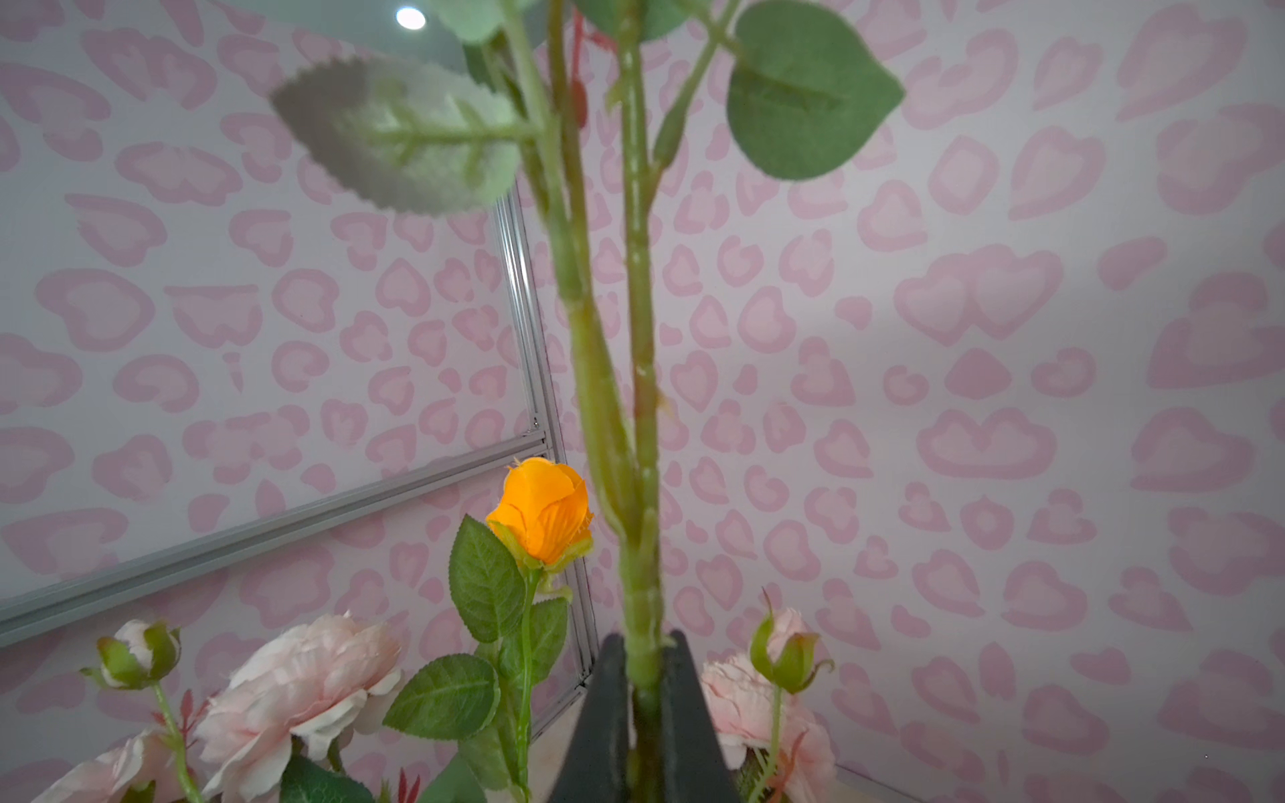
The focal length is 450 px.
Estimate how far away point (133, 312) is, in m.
0.439
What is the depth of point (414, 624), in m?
0.622
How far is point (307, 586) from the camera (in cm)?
53.3
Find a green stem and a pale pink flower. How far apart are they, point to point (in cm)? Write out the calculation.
Green stem: at (185, 773), depth: about 20.7 cm
Pale pink flower: at (314, 687), depth: about 18.1 cm
Offset in the image plane: about 9.5 cm
Depth offset = 20.7 - 18.1 = 2.6 cm
Total distance = sqrt(offset in the image plane^2 + depth offset^2) = sqrt(9.5^2 + 2.6^2) = 9.8 cm
